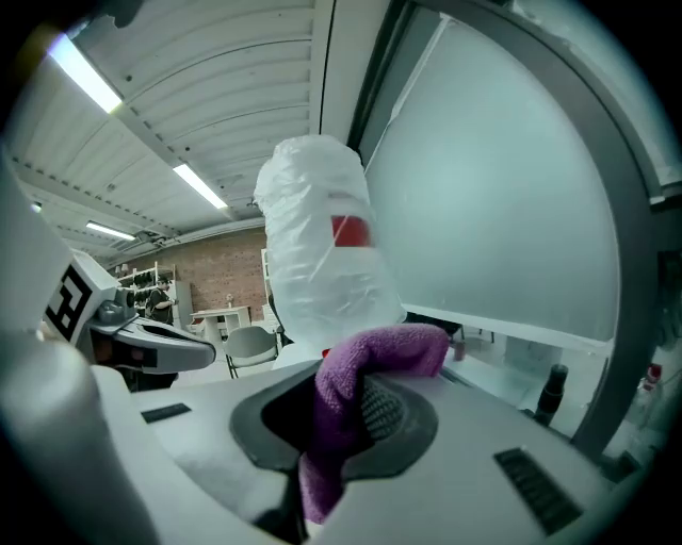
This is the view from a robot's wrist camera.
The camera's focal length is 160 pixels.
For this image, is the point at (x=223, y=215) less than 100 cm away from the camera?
no
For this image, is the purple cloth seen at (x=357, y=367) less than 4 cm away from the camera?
no
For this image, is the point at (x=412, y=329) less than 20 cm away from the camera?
yes
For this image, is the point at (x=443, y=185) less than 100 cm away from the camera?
yes
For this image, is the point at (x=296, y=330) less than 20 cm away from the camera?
no
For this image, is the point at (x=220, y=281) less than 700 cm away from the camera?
yes
